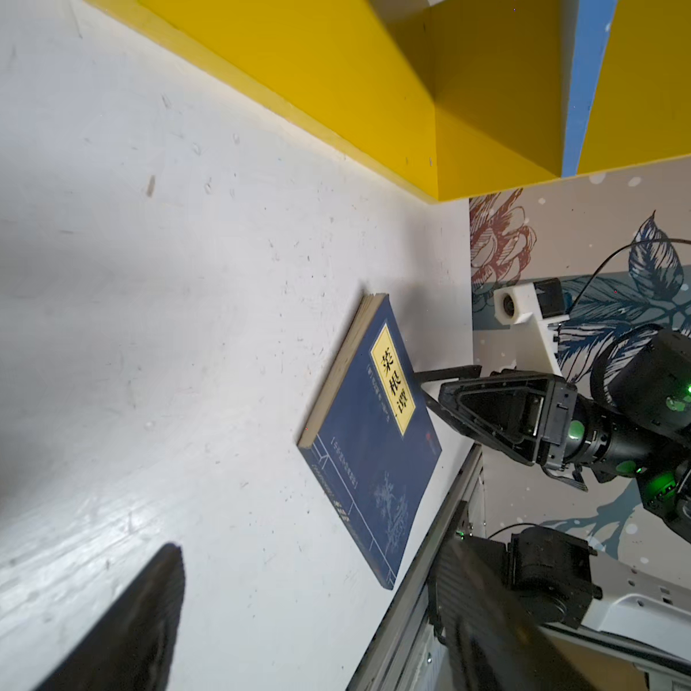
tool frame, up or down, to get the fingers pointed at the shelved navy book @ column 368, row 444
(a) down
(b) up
(a) down
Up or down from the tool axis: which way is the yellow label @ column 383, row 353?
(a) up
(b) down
(b) down
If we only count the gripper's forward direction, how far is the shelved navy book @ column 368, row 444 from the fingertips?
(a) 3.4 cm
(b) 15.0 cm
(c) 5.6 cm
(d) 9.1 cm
(b) 15.0 cm
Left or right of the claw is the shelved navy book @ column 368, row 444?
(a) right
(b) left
(a) right
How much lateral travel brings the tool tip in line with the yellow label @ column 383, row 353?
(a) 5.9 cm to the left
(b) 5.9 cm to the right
(b) 5.9 cm to the right
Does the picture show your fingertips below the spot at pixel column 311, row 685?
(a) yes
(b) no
(b) no
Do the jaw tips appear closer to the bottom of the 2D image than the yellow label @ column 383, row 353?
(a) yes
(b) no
(a) yes
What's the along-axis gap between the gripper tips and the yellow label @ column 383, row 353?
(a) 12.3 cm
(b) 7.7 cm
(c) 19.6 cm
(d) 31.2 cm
(c) 19.6 cm
